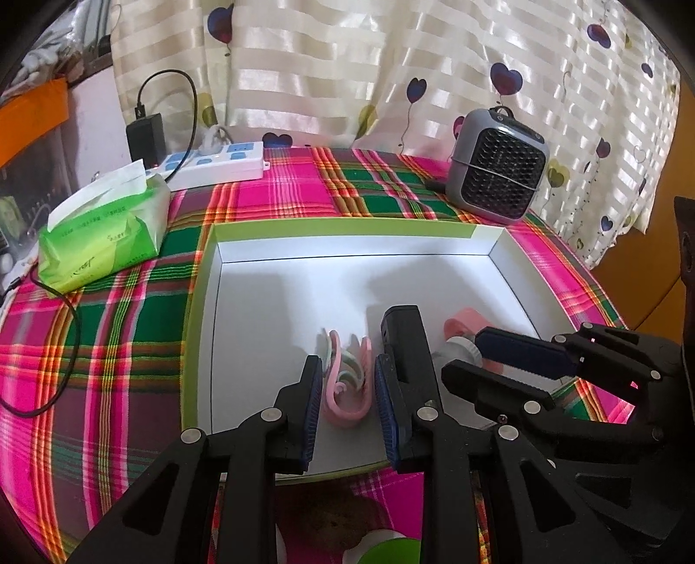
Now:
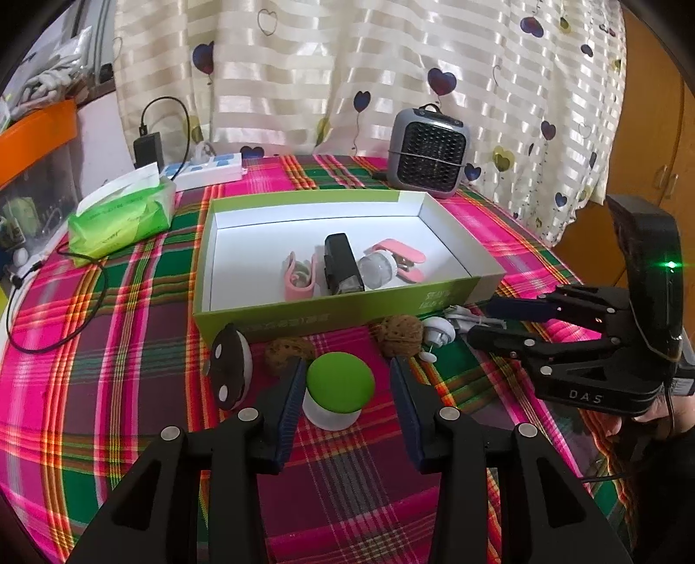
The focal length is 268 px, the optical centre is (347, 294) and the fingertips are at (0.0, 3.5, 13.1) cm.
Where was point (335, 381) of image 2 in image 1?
out of view
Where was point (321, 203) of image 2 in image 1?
[371, 236]
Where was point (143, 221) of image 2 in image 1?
[122, 245]
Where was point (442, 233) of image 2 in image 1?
[517, 283]
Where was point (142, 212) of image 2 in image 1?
[123, 231]
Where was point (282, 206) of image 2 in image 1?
[316, 237]
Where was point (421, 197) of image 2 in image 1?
[498, 233]
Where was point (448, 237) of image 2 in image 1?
[524, 291]
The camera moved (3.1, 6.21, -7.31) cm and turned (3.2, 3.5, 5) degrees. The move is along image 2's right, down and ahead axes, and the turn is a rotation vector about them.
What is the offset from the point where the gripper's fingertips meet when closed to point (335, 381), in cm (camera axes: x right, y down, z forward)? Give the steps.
Match in image 1: out of view, so can't triangulate
Estimated depth ≈ 12.3 cm
Right of the camera ≈ -0.6 cm
Down from the camera ≈ 4.2 cm
From the fingertips = (right, down, depth) − fingertips = (-0.6, 4.2, 12.3) − (0.0, 3.5, 13.1) = (-0.6, 0.7, -0.8) cm
Between the fingers? yes
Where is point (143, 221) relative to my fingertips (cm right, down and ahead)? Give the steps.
Match in image 1: (122, 245)
Lens distortion: too large to triangulate
Estimated depth ≈ 20.6 cm
Right of the camera ≈ -20.8 cm
Down from the camera ≈ -7.4 cm
From the fingertips = (right, down, depth) − fingertips = (-20.8, -7.4, 20.6) − (0.0, 3.5, 13.1) = (-20.8, -10.9, 7.5) cm
Between the fingers? no
